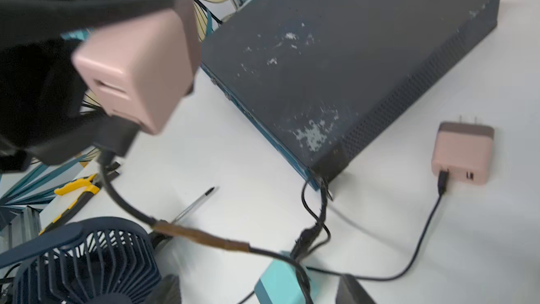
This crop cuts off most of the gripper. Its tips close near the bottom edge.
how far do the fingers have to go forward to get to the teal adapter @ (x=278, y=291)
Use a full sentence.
The along-axis distance from the fingertips to the teal adapter @ (x=278, y=291) works out to 9.5 cm.
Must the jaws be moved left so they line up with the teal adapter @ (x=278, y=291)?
No.
